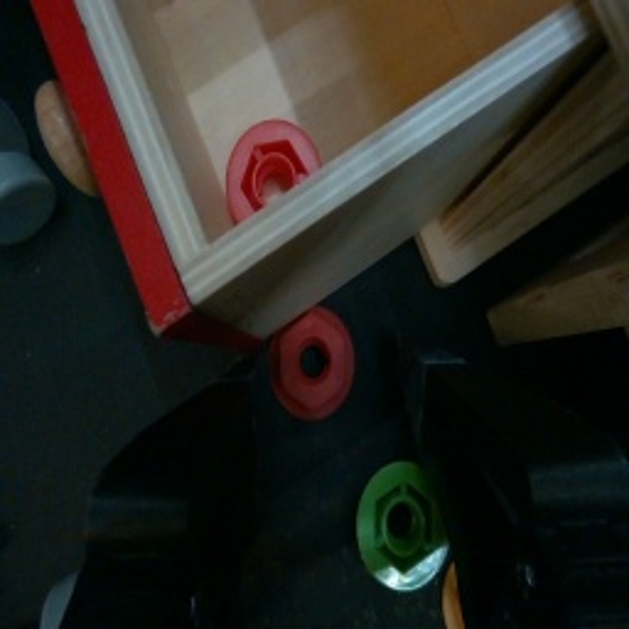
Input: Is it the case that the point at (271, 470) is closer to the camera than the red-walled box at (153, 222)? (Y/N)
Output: N
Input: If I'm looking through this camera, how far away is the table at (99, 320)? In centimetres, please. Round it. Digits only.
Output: 16
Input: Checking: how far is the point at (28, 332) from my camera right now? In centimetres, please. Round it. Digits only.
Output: 16
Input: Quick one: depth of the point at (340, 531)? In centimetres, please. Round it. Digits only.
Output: 15
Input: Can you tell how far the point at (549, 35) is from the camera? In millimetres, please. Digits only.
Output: 66
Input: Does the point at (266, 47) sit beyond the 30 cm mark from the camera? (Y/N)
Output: N
